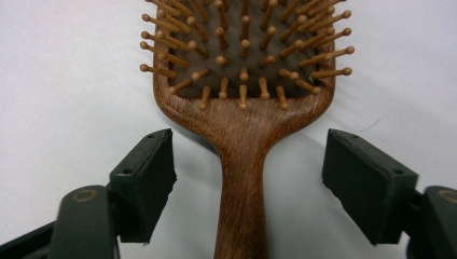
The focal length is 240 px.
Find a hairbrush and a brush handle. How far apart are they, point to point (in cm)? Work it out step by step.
Hairbrush: pixel (243, 69), depth ≈ 8.3 cm
Brush handle: pixel (241, 244), depth ≈ 9.4 cm
Difference in the image plane ≈ 6.8 cm
Depth difference = 9.4 − 8.3 = 1.1 cm
Total distance = √(difference in the image plane² + depth difference²) = √(6.8² + 1.1²) = 6.9 cm
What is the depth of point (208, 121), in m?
0.10
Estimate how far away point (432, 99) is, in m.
0.12
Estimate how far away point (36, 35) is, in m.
0.13
